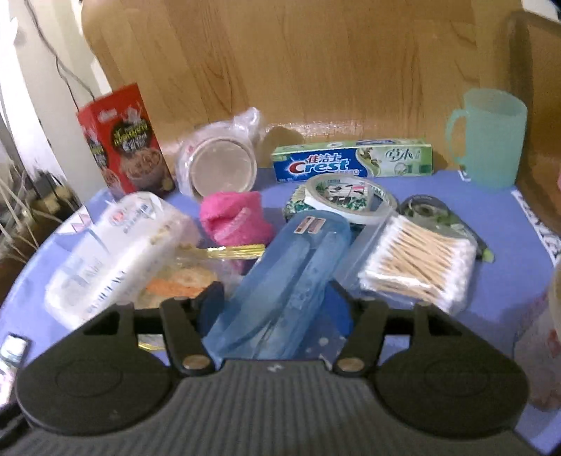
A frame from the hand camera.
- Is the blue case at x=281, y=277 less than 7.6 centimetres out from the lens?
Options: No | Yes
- No
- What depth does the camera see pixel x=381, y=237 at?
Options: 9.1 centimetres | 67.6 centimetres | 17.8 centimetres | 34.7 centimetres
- 17.8 centimetres
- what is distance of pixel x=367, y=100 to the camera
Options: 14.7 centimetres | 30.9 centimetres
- 30.9 centimetres
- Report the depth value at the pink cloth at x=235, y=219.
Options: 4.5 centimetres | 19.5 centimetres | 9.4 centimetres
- 19.5 centimetres
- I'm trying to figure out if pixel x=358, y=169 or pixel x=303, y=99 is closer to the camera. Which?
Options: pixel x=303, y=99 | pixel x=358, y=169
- pixel x=358, y=169
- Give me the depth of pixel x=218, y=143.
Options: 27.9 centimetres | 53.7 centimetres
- 27.9 centimetres
